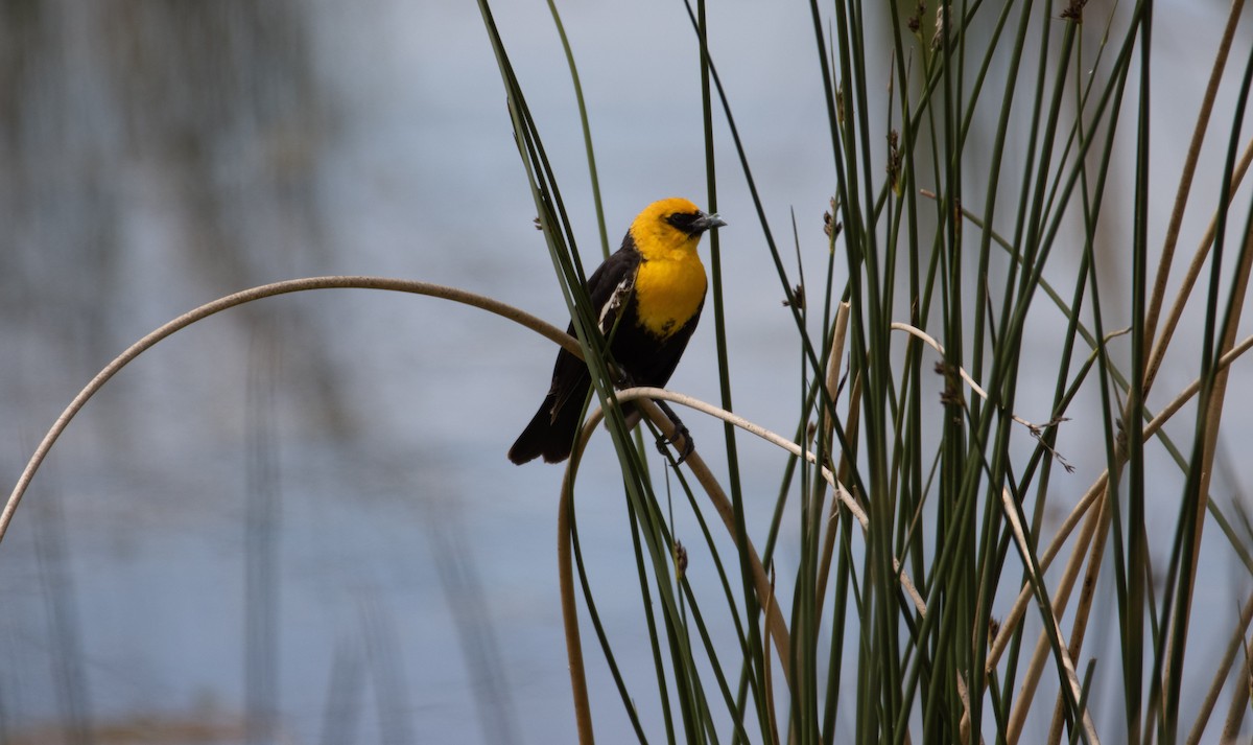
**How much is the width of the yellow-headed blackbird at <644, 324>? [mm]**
That'd be about 75 mm.

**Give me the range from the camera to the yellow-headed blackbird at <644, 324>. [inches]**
Roughly 41.8 in from the viewpoint.

